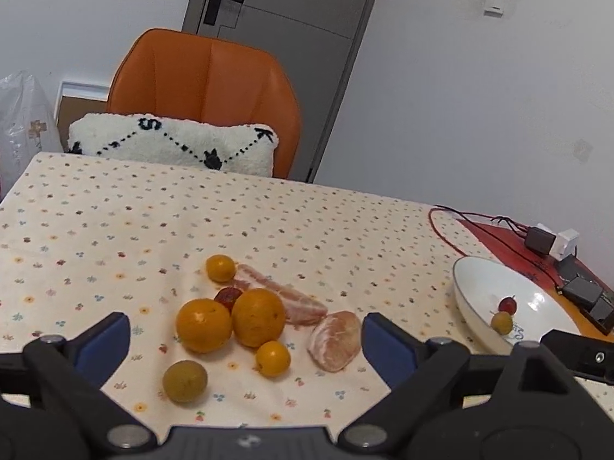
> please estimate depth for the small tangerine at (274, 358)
The z-distance from the camera to the small tangerine at (274, 358) is 26.3 cm.
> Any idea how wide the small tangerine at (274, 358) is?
The width of the small tangerine at (274, 358) is 2.5 cm.
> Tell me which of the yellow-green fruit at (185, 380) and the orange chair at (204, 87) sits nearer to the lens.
The yellow-green fruit at (185, 380) and the orange chair at (204, 87) differ in depth, and the closer of them is the yellow-green fruit.
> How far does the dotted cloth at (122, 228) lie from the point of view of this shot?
The dotted cloth at (122, 228) has a depth from the camera of 38.6 cm.
